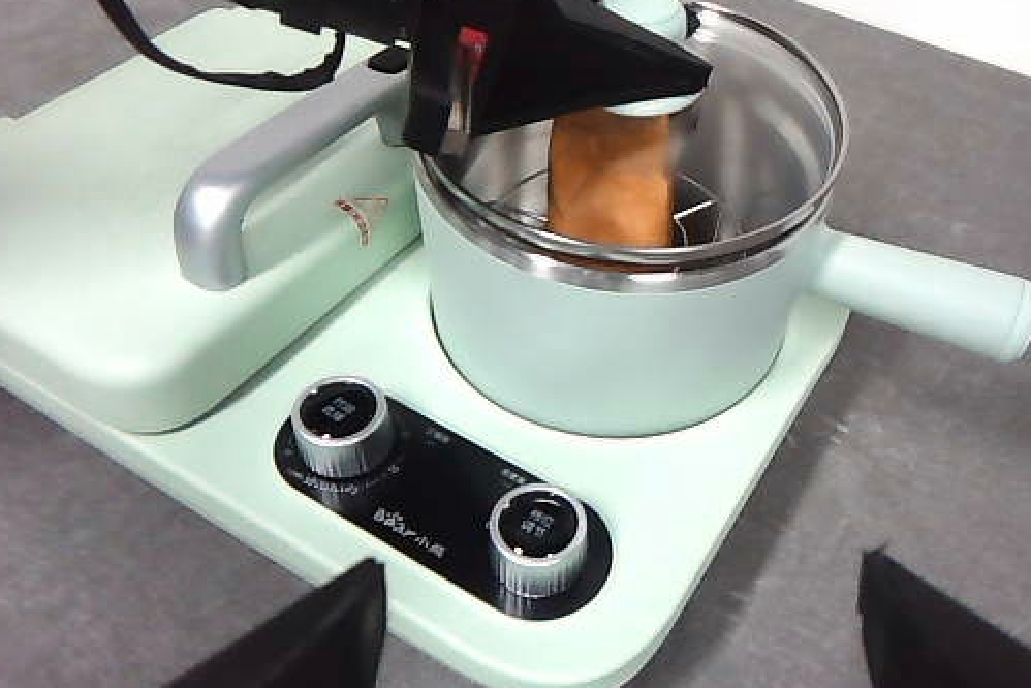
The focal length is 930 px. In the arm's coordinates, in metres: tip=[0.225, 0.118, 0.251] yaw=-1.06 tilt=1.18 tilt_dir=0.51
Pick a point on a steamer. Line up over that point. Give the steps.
Steamer: at (627, 333)
Spot straight below the gripper: below the image
Error right in the image ~ 0.004 m
Error up in the image ~ 0.163 m
Image right, in the arm's axes = (cos(yaw), sin(yaw)) = (cos(-1.06), sin(-1.06)) = (0.489, -0.872)
Image up, in the arm's axes = (-sin(yaw), cos(yaw)) = (0.872, 0.489)
Move = error right * image right + error up * image up = 0.004 * (0.489, -0.872) + 0.163 * (0.872, 0.489) = (0.144, 0.076) m
New position = tip + move = (0.225, 0.118) + (0.144, 0.076) = (0.369, 0.194) m
Distance to move = sqrt(0.144**2 + 0.076**2) = 0.163 m
Lined up before the move (within 0.02 m)? 0.163 >= 0.02, so no
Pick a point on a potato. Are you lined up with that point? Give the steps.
Potato: at (614, 180)
Spot straight below the gripper: below the image
Error right in the image ~ -0.002 m
Error up in the image ~ 0.220 m
Image right, in the arm's axes = (cos(yaw), sin(yaw)) = (cos(-1.06), sin(-1.06)) = (0.489, -0.872)
Image up, in the arm's axes = (-sin(yaw), cos(yaw)) = (0.872, 0.489)
Move = error right * image right + error up * image up = -0.002 * (0.489, -0.872) + 0.220 * (0.872, 0.489) = (0.191, 0.109) m
New position = tip + move = (0.225, 0.118) + (0.191, 0.109) = (0.416, 0.227) m
Distance to move = sqrt(0.191**2 + 0.109**2) = 0.220 m
Lined up (within 0.02 m)? 0.220 >= 0.02, so no
